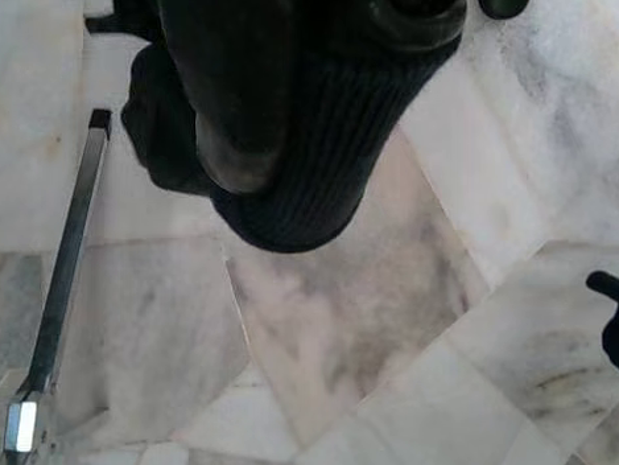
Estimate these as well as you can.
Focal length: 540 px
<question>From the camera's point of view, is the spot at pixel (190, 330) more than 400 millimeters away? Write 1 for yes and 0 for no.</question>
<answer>1</answer>
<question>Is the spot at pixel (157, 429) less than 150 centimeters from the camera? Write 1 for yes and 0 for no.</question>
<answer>1</answer>
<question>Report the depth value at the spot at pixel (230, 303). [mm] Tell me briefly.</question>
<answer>Measured from the camera, the spot at pixel (230, 303) is 768 millimeters away.</answer>
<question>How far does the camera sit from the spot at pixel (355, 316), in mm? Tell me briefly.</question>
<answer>The camera sees the spot at pixel (355, 316) at a depth of 781 millimeters.</answer>
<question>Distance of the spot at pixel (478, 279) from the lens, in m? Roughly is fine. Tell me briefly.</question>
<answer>Measured from the camera, the spot at pixel (478, 279) is 0.78 meters away.</answer>
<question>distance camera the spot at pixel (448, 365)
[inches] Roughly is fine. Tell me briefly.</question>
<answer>The z-distance from the camera to the spot at pixel (448, 365) is 31 inches.</answer>
